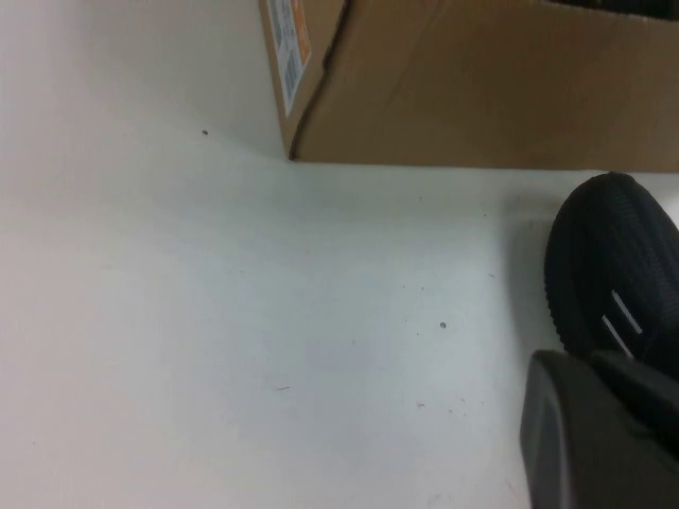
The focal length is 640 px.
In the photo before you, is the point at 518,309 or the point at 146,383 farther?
the point at 518,309

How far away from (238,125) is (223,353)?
0.130 meters

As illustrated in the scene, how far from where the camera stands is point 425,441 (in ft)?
0.989

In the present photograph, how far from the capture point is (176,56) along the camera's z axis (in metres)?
0.357

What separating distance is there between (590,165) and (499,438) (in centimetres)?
19.5

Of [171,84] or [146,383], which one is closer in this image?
[146,383]

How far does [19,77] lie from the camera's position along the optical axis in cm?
32.2

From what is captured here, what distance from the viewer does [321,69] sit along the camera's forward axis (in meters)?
0.286

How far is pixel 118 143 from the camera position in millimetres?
322

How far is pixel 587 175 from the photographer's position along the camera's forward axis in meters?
0.415

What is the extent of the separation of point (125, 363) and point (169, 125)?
0.425ft

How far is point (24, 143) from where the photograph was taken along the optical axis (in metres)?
0.308

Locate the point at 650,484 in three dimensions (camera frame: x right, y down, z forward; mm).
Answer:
(34, 23, 70)

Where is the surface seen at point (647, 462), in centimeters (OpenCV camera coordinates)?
(3.6, 2.3, 7.5)

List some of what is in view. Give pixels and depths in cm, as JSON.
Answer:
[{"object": "dark mate shoe", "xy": [610, 266], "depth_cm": 32.3}]

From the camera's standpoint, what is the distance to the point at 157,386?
0.908 feet

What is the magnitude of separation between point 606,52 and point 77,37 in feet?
0.875
